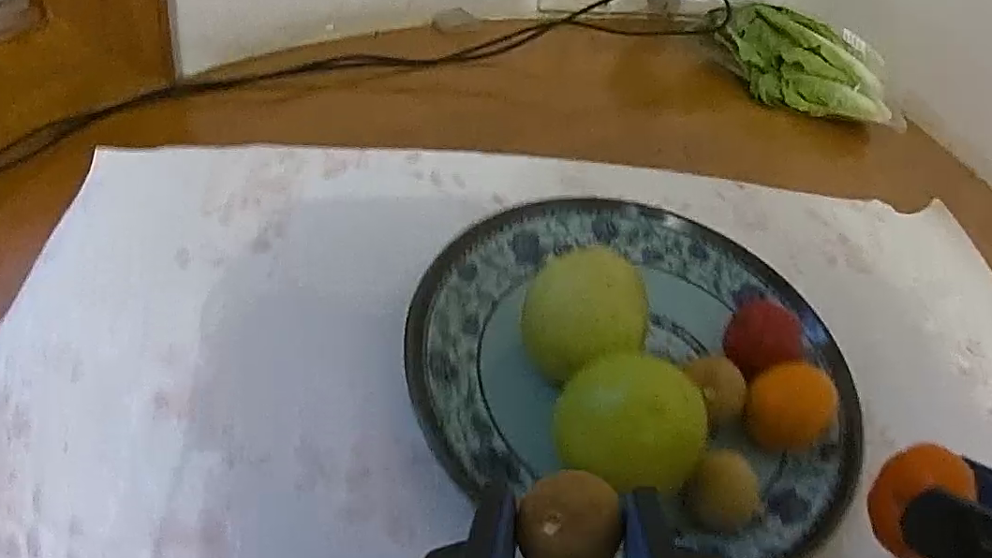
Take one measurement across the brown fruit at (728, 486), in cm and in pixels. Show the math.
True span ≈ 2.4 cm
Edge pixels: (696, 518), (750, 465)
Span in the image = sqrt((750 - 696)^2 + (518 - 465)^2) = 76 px
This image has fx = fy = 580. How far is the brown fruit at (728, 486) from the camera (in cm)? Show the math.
Distance = focal length * true span / span in the image = 580 * 2.4 / 76 = 18.3 cm
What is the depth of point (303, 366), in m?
0.188
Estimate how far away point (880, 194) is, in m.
0.404
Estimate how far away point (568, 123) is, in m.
0.355
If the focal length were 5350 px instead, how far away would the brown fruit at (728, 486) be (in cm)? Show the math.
Distance = focal length * true span / span in the image = 5350 * 2.4 / 76 = 168.9 cm
